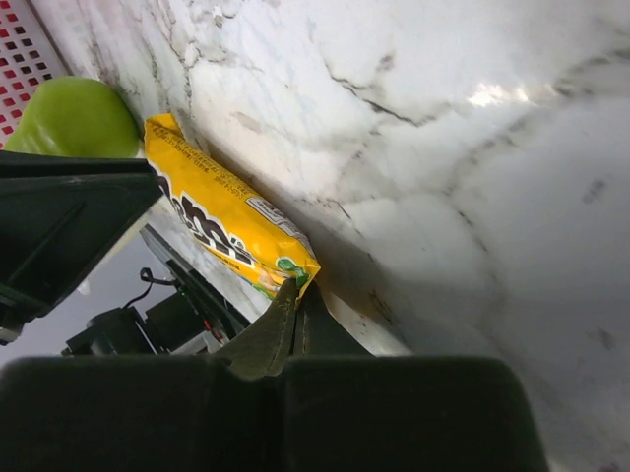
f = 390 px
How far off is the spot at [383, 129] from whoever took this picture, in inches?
3.3 inches
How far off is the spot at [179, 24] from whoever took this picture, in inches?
5.4 inches
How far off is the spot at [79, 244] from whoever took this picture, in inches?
7.3 inches
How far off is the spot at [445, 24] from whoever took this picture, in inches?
2.4 inches
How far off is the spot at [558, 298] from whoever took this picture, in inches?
2.8 inches
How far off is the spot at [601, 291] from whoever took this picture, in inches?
2.5 inches
